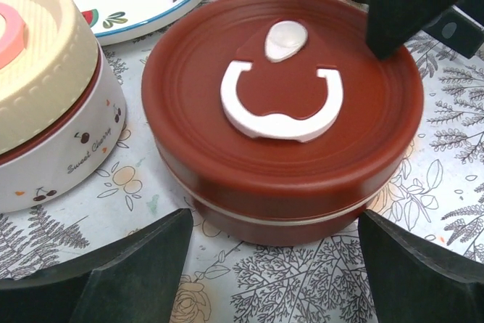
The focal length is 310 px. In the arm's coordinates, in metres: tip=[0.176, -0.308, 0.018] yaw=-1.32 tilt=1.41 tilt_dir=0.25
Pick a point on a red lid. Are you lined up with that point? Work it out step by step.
Red lid: pixel (273, 179)
Spot straight below the gripper: (275, 216)
Gap right in the image ≈ -0.001 m
Gap up in the image ≈ -0.008 m (measured parallel to the ground, though from here the point appears above the landing spot)
Image right, in the arm's axes = (cos(yaw), sin(yaw)) = (cos(-1.32), sin(-1.32)) = (0.248, -0.969)
Image up, in the arm's axes = (-sin(yaw), cos(yaw)) = (0.969, 0.248)
Move = gap right × image right + gap up × image up = -0.001 × (0.248, -0.969) + (-0.008) × (0.969, 0.248) = (-0.008, -0.001) m
Goal = tip + move = (0.176, -0.308) + (-0.008, -0.001) = (0.168, -0.309) m
Length of the move = √((-0.008)² + (-0.001)²) = 0.008 m
Lined up (within 0.02 m)? 0.008 < 0.02, so yes
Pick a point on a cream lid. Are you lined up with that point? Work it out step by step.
Cream lid: pixel (26, 94)
Spot straight below the gripper: (275, 216)
Gap right in the image ≈ -0.099 m
Gap up in the image ≈ 0.029 m
Image right, in the arm's axes = (cos(yaw), sin(yaw)) = (cos(-1.32), sin(-1.32)) = (0.248, -0.969)
Image up, in the arm's axes = (-sin(yaw), cos(yaw)) = (0.969, 0.248)
Move = gap right × image right + gap up × image up = -0.099 × (0.248, -0.969) + 0.029 × (0.969, 0.248) = (0.004, 0.103) m
Goal = tip + move = (0.176, -0.308) + (0.004, 0.103) = (0.180, -0.205) m
Length of the move = √(0.004² + 0.103²) = 0.103 m
Lined up (within 0.02 m)? 0.103 ≥ 0.02, so no
